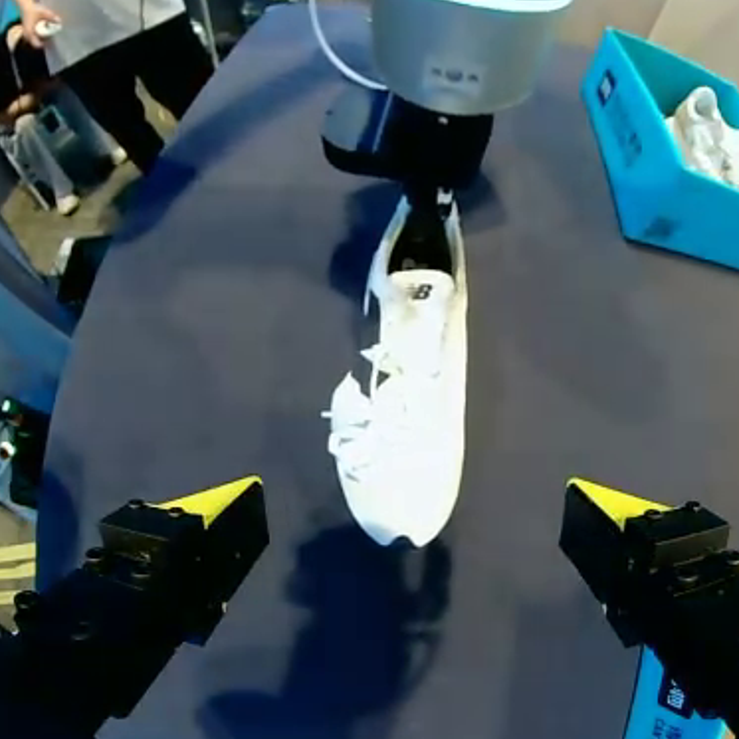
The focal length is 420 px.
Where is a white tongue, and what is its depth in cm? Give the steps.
Pixel: (421, 284)
Edges: (393, 285), (454, 285)
Apparent span = 454 − 393 = 61 px
True span ≈ 4.5 cm
Depth = focal length × true span / apparent span = 420 × 4.5 / 61 = 31.0 cm
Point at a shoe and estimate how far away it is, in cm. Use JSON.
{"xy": [395, 446], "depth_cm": 28.2}
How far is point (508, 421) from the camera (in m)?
0.376
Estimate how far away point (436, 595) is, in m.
0.308
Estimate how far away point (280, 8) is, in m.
0.681
